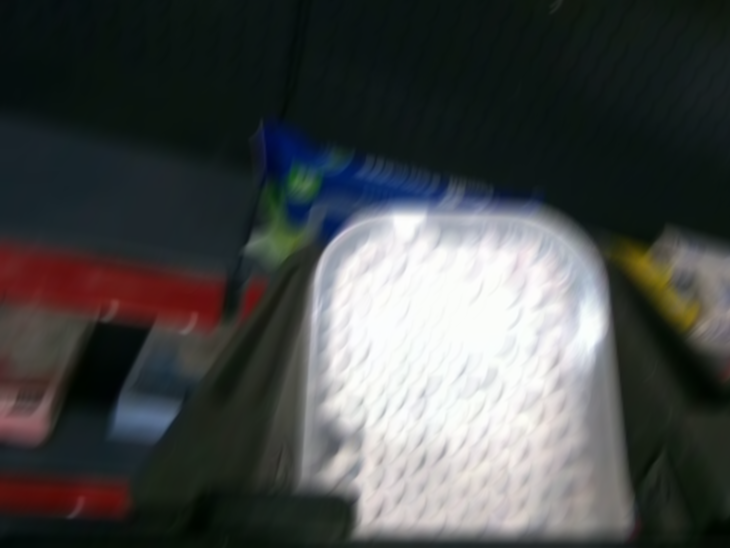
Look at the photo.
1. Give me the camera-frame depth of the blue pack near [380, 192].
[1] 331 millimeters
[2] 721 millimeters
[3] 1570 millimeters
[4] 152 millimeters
[1]
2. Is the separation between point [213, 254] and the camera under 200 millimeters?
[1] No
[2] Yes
[1]
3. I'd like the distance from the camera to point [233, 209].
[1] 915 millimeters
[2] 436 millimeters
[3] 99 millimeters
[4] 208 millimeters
[2]
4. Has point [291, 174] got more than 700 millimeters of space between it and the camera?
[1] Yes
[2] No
[2]
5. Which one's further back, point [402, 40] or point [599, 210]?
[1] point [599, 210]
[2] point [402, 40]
[1]
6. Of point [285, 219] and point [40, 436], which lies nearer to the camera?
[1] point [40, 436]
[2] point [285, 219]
[2]
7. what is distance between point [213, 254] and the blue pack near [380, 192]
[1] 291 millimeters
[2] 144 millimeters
[2]
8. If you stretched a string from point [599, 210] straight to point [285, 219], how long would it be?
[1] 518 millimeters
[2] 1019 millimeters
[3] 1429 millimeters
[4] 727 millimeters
[1]
